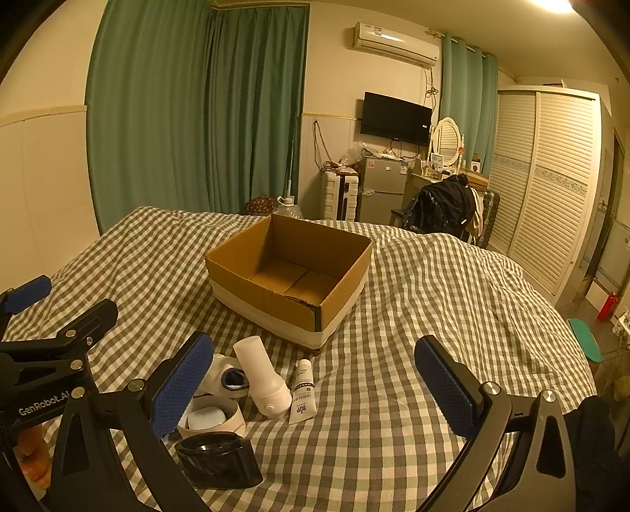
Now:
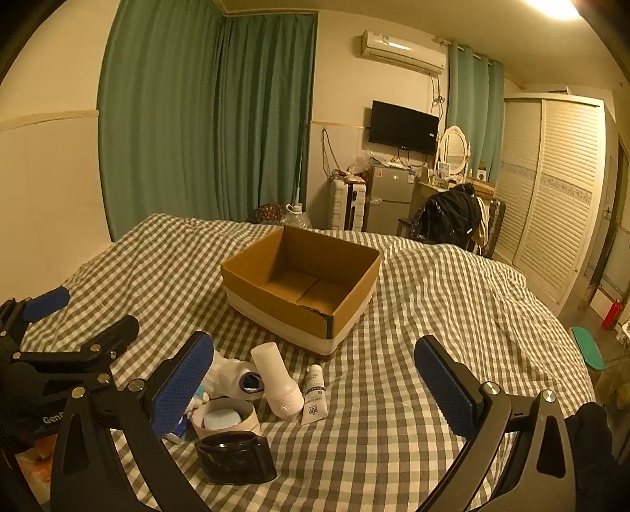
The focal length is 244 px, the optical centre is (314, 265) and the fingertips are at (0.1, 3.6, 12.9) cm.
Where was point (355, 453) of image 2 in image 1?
[346, 457]
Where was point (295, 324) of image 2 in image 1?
[282, 316]
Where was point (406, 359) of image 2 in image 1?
[401, 352]
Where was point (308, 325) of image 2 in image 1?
[295, 317]
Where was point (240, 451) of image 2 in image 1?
[221, 454]
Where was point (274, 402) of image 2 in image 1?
[259, 400]
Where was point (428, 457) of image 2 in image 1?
[426, 460]
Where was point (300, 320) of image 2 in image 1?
[287, 312]
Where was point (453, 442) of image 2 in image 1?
[453, 443]
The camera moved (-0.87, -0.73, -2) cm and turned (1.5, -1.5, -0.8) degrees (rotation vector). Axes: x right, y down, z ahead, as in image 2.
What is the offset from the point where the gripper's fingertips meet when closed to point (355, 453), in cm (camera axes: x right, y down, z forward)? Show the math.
Same point in image 1: (346, 457)
Lens distortion: too large to triangulate
Depth by eye ≈ 16.3 cm
Right of the camera ≈ 3.6 cm
Down from the camera ≈ 16.4 cm
From the fingertips = (right, down, depth) - fingertips = (3.6, 16.4, 16.3) - (0.1, 3.6, 12.9) = (3.5, 12.8, 3.4) cm
Would the fingertips close on that exact spot? no
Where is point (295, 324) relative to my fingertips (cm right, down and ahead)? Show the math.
Same point in image 1: (282, 316)
Lens distortion: small
Without the rotation = (282, 316) rotated by (-1.5, 1.5, 0.8) degrees = (288, 322)
Parallax in x = 288 - 295 = -7 px, too small to triangulate
Depth by eye ≈ 33.5 cm
Right of the camera ≈ -2.7 cm
Down from the camera ≈ 8.3 cm
From the fingertips = (right, down, depth) - fingertips = (-2.7, 8.3, 33.5) - (0.1, 3.6, 12.9) = (-2.8, 4.7, 20.6) cm
Would the fingertips close on that exact spot? no
